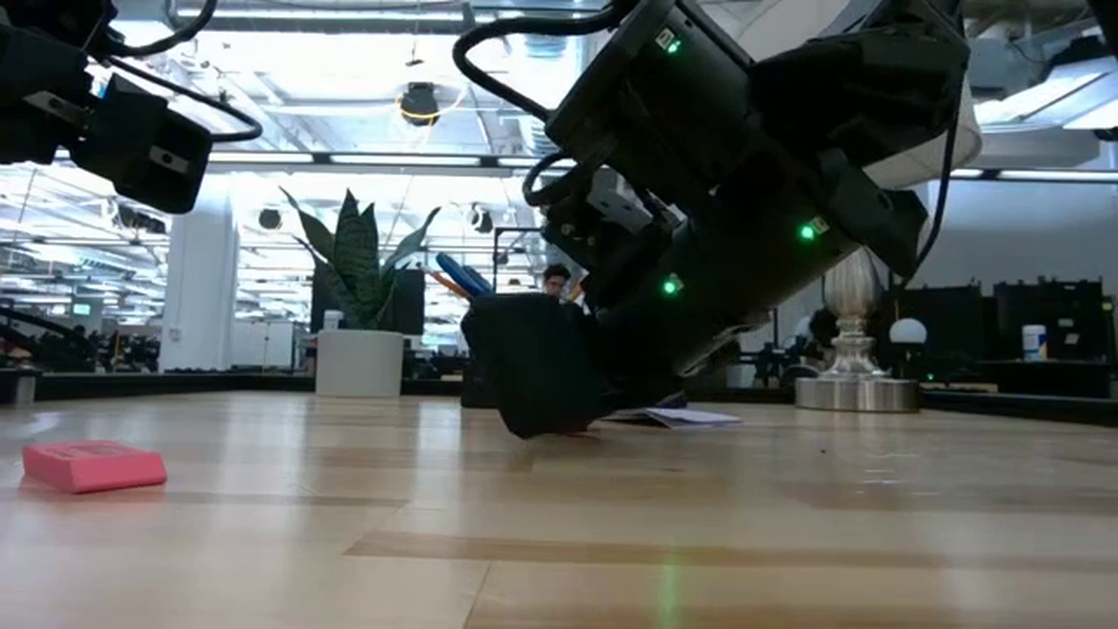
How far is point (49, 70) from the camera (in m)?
0.252
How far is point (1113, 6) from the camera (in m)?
0.343
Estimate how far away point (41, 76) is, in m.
0.252
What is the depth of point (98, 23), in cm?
33.5
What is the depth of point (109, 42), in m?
0.349
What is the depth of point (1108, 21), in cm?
34.9
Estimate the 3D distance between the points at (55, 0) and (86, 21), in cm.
1.6
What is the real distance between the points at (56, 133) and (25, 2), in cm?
6.9
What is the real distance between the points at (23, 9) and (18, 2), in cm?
0.4
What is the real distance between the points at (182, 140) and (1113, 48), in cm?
60.2
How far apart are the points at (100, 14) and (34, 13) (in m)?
0.031
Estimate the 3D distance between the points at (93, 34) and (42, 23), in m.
0.023
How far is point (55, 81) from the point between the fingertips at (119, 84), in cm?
2.3
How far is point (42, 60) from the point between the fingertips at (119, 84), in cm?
2.7
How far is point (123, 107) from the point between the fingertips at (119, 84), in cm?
3.7
